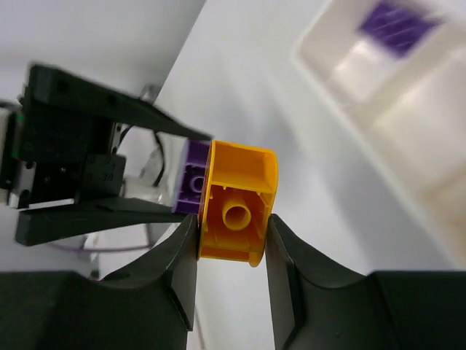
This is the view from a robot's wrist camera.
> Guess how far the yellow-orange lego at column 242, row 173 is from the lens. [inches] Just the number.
5.5
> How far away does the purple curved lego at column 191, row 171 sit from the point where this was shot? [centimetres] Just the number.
23.6
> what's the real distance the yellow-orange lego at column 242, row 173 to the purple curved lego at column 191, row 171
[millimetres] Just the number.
104
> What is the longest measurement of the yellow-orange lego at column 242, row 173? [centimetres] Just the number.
5.5
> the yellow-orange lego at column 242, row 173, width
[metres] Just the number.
0.032
